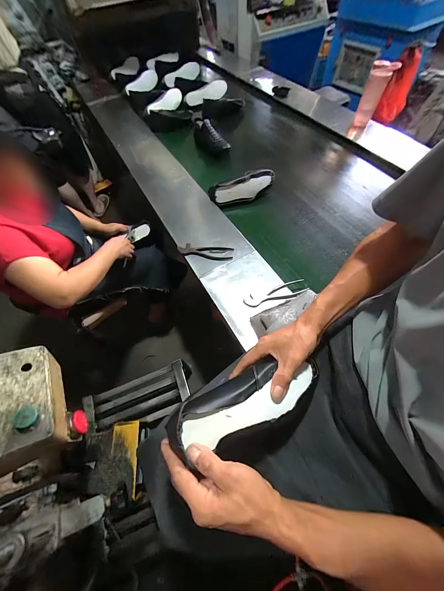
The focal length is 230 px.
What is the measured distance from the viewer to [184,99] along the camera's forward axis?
1.401 m

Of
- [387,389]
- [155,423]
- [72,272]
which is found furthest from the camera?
[155,423]

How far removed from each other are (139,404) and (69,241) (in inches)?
28.25

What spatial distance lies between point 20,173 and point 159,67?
5.034 feet

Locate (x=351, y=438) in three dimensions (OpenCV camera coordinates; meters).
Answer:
(0.216, 0.237, 0.377)

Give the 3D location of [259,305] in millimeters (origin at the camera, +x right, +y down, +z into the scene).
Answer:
(113, 29, 686)

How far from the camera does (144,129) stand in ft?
4.043

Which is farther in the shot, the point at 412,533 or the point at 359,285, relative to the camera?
the point at 359,285

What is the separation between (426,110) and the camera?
133.0 centimetres

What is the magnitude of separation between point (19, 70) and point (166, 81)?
78.6 centimetres

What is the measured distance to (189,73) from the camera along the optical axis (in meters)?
1.691

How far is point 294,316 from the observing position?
0.588 metres

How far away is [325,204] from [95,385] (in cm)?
151.9

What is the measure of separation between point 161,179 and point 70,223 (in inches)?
15.98

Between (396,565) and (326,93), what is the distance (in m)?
2.426

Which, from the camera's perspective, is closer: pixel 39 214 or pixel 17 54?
pixel 39 214

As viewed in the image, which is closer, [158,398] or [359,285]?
[359,285]

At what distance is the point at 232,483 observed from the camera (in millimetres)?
261

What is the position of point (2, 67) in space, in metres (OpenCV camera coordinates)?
(-1.069, -1.112, 1.104)

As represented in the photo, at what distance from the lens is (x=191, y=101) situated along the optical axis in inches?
53.51

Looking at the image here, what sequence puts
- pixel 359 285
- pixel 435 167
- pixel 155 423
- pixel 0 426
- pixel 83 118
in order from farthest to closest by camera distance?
pixel 83 118 → pixel 155 423 → pixel 0 426 → pixel 359 285 → pixel 435 167

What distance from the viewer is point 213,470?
27.3cm

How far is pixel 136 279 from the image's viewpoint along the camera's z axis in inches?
39.89
